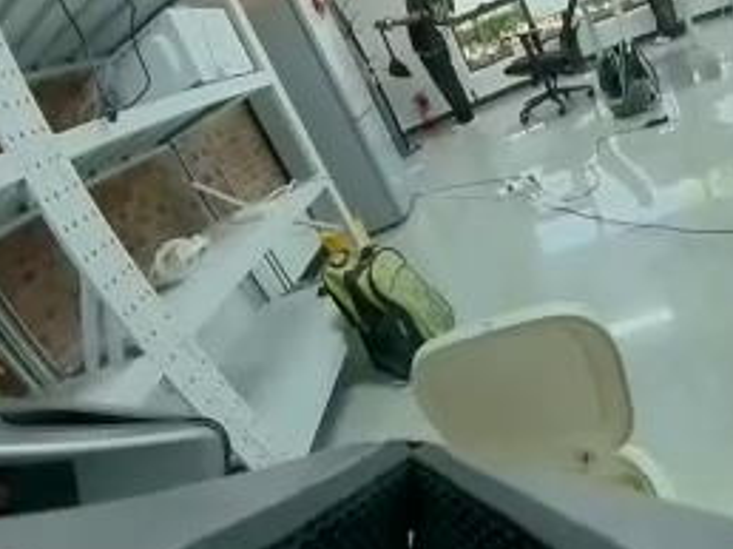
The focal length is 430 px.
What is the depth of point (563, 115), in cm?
291.2
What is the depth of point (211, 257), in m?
1.092
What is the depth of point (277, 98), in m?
1.417
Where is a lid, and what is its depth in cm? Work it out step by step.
Pixel: (527, 382)
Opposite edges: (434, 421), (624, 373)
Size in the image = √((624 - 434)² + (421 - 373)²) = 196 px
True size ≈ 18.0 cm
Distance = focal length · true size / size in the image = 430 · 18.0 / 196 = 39.5 cm
